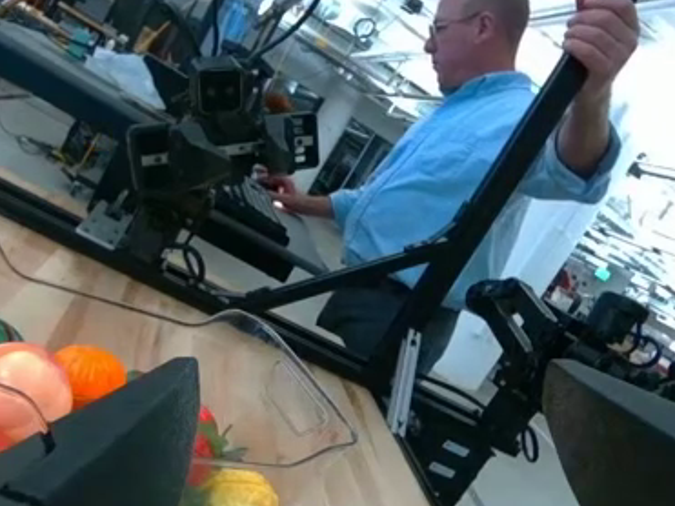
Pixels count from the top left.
1. What's the distance to the spot at pixel <217, 111> from the camera position?
508 mm
2. how far is it the spot at pixel <64, 268> to the spot at pixel <128, 443>
479 mm
3. Can you tell how far the spot at pixel <128, 443> is from the camera?
73 mm
4. Range to the spot at pixel <459, 268>?
732 mm
5. How much further away from here is the spot at pixel <410, 71> than the spot at pixel <70, 486>?
4229 mm
6. Is the camera more than 9000 mm away from the spot at pixel <574, 226>?
No
7. What distance separates the spot at pixel <64, 268> from the camera?
503 mm
